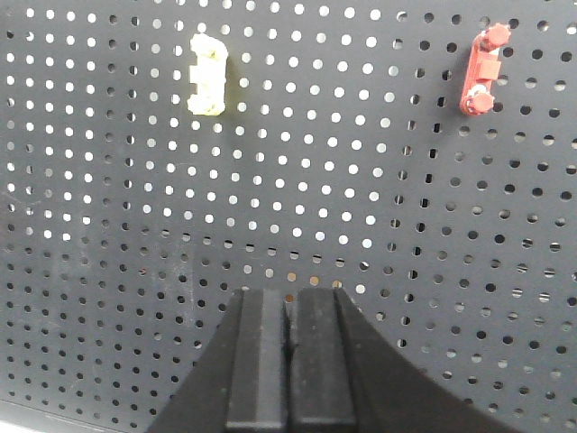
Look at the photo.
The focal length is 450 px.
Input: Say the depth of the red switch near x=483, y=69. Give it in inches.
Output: 9.6
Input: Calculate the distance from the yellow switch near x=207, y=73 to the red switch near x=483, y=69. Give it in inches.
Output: 6.3
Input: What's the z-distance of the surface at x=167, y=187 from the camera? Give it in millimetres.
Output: 330
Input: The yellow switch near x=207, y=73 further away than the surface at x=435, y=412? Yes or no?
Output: yes
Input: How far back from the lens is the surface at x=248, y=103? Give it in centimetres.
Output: 30.9
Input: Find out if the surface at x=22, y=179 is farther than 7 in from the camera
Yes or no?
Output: yes
